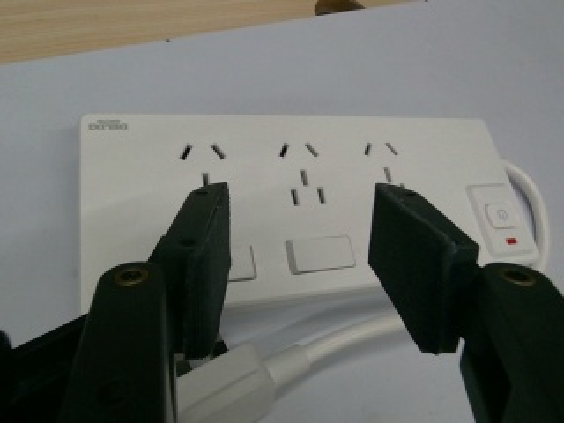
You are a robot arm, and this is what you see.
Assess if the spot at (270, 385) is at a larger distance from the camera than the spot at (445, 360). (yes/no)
No
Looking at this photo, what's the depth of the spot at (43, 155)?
Approx. 16.7 cm
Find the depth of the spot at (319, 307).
Approx. 17.6 cm
